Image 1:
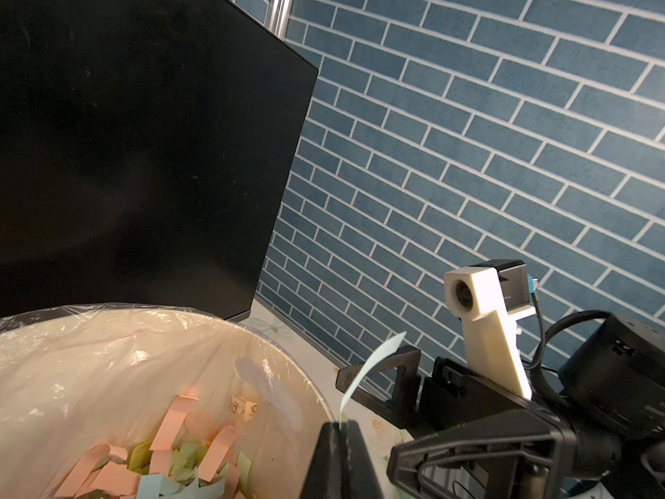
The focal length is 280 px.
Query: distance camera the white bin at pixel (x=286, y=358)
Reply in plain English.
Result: 24.0 cm or so.
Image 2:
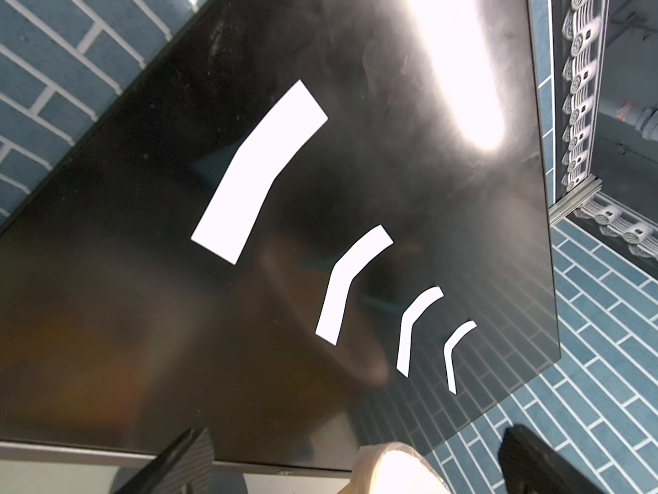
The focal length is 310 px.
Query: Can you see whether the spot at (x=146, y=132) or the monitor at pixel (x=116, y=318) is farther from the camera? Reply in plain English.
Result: The monitor at pixel (x=116, y=318) is further away.
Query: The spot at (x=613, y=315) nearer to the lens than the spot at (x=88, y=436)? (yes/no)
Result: No
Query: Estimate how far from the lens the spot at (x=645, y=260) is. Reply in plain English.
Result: Roughly 65.0 cm from the viewpoint.
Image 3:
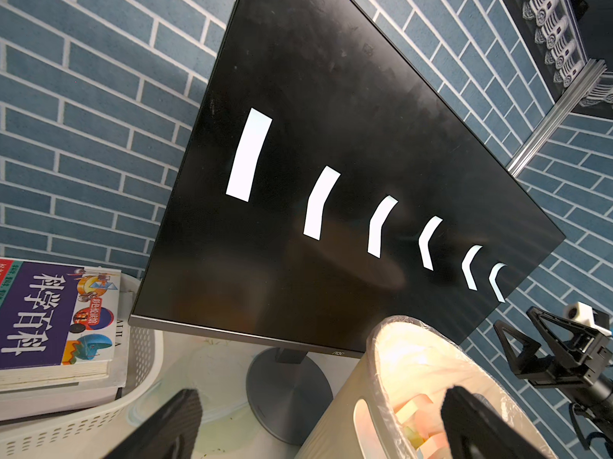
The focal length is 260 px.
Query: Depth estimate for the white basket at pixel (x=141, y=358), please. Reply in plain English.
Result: Estimated at 41.8 cm.
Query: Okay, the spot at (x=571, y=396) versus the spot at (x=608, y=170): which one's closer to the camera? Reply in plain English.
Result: Closer: the spot at (x=571, y=396)
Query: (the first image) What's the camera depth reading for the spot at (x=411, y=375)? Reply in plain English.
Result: Close to 22.5 cm.
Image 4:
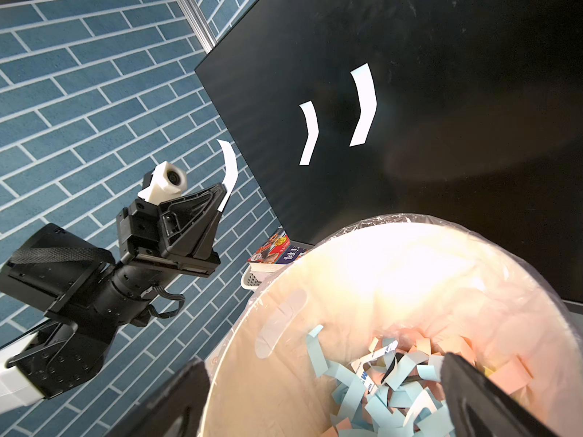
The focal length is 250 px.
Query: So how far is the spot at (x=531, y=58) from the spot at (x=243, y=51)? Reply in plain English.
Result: Best guess: 30.4 cm.
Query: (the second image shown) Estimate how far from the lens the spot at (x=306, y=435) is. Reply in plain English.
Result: 31.6 cm, roughly.
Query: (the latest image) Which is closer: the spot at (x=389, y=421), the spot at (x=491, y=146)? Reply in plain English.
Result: Should be the spot at (x=491, y=146).
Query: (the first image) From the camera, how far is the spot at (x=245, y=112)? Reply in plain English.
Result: Roughly 29.8 cm from the viewpoint.
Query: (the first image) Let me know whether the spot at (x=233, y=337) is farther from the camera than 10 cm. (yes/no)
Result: Yes
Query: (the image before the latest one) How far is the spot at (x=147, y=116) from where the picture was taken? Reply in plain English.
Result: Roughly 47.5 cm from the viewpoint.
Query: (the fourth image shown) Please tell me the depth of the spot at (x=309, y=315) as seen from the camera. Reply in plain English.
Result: I'd say 31.5 cm.
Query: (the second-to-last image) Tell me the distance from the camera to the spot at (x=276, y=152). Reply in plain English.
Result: 25.4 cm or so.
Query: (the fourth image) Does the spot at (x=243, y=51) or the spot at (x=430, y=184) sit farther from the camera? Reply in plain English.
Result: The spot at (x=243, y=51).
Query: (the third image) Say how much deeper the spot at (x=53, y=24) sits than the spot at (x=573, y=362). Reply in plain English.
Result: Estimated 9.5 cm.
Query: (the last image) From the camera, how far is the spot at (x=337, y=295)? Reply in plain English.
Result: That's 32.0 cm.
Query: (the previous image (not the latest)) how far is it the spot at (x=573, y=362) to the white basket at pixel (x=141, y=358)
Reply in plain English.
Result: 62.0 cm or so.
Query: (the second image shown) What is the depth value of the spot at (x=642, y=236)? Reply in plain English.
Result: I'd say 67.2 cm.
